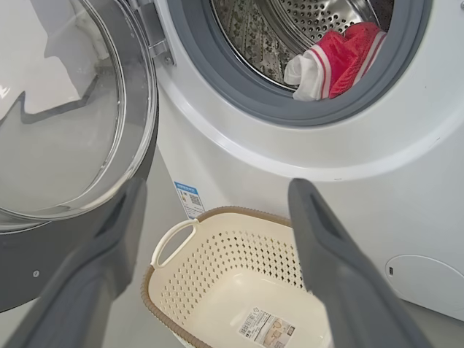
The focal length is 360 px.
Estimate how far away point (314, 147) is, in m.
0.470
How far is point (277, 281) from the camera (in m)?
0.590
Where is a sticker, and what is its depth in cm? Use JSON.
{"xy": [266, 329], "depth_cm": 52.8}
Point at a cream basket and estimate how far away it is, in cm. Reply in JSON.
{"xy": [224, 292], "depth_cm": 61.1}
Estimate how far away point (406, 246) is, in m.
0.435
